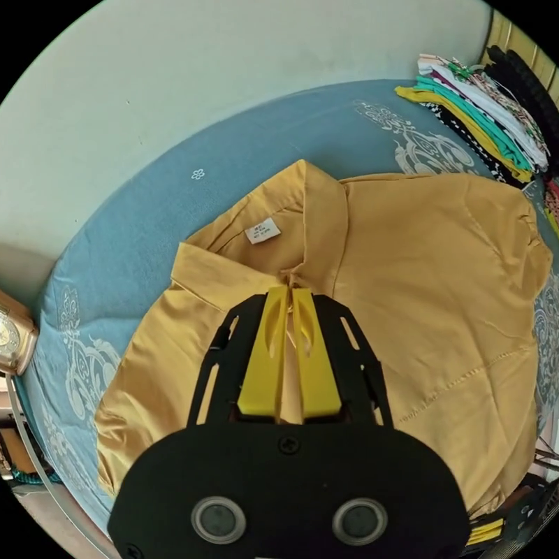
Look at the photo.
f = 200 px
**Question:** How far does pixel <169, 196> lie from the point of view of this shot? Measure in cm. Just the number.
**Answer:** 29.1

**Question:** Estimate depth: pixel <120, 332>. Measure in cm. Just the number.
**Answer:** 24.2

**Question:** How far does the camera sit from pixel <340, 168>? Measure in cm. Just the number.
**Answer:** 27.1

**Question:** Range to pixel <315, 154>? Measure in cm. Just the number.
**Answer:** 28.2

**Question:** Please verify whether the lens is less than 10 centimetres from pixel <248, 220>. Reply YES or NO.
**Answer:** NO

